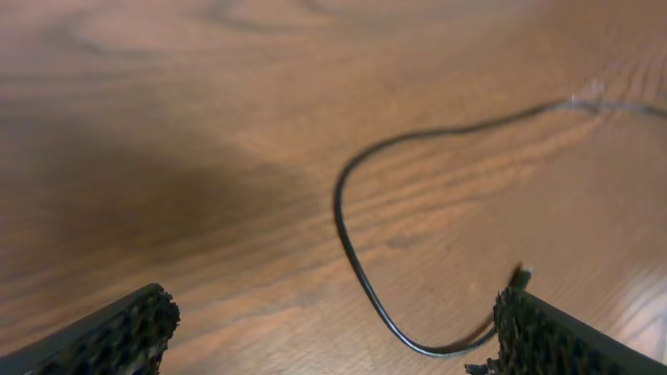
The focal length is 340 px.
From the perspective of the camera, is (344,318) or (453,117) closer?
(344,318)

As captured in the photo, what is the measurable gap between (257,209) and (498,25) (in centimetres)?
37.7

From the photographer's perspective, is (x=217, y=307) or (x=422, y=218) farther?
(x=422, y=218)

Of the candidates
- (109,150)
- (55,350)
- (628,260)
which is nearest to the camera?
(55,350)

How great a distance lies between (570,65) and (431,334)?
0.399m

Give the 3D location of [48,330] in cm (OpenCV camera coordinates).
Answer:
(-15.5, 7.7, 18.0)

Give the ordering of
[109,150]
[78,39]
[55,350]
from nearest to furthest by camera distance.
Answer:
[55,350] < [109,150] < [78,39]

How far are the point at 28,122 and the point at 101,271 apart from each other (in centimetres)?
11.0

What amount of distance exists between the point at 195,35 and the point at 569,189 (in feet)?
1.259

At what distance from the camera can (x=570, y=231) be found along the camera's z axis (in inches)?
12.77

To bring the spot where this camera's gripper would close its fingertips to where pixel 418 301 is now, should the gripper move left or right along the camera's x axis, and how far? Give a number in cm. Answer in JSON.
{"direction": "right", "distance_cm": 6.2}

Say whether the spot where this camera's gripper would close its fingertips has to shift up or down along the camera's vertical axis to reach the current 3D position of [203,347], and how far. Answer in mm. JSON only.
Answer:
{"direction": "down", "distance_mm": 61}

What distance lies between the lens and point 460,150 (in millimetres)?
318

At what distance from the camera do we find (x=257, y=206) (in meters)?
0.240

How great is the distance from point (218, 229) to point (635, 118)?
0.524 meters

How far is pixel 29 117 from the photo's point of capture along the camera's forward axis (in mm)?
216

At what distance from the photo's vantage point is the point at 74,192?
208 millimetres

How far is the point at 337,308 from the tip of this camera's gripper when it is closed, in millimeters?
144

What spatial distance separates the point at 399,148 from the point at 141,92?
0.680 ft

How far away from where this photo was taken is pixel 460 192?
0.300 m

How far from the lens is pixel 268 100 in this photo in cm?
27.4

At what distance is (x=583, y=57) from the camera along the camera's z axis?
0.448 m

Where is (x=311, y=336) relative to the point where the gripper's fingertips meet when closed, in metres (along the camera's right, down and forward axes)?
(-0.015, 0.063, 0.124)

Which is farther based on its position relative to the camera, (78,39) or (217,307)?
(78,39)

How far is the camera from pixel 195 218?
22.4cm

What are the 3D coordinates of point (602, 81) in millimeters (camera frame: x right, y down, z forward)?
(351, -140, 441)

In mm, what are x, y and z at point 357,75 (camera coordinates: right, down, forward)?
(20, -104, 313)
